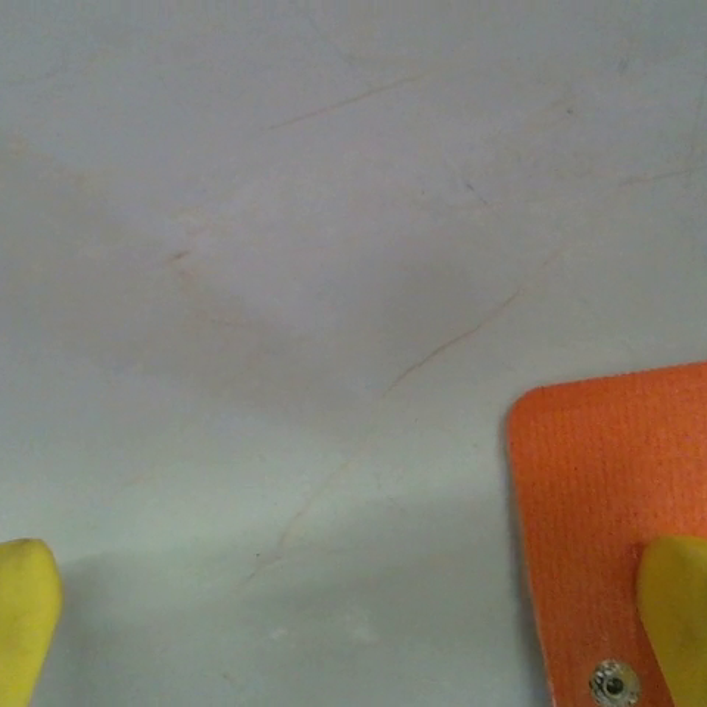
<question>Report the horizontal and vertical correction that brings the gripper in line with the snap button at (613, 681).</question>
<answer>46 millimetres to the right and 22 millimetres down in the gripper frame.</answer>
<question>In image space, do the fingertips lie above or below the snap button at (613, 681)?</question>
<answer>The fingertips appear above the snap button at (613, 681) in the picture.</answer>
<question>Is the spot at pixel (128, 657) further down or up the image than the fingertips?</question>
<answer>In the image, the spot at pixel (128, 657) appears further down.</answer>
